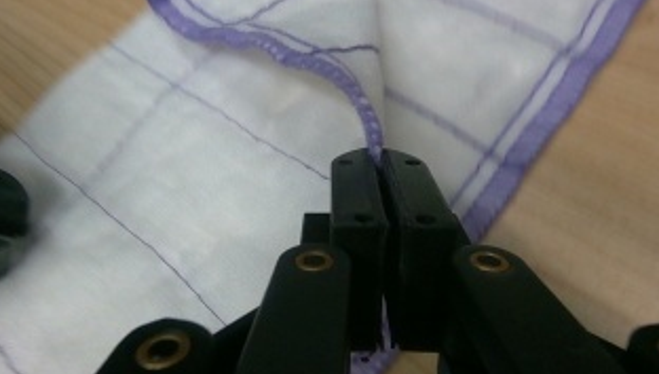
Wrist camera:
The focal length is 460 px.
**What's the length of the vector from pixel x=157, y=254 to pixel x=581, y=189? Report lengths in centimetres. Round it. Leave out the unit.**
13

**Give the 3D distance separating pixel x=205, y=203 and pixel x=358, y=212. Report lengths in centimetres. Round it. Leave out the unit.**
8

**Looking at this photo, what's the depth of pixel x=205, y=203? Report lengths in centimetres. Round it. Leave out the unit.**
15

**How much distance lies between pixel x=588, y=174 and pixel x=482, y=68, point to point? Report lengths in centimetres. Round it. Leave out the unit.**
5

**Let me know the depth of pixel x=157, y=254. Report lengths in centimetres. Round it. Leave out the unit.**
14

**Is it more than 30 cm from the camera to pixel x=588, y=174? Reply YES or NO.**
NO

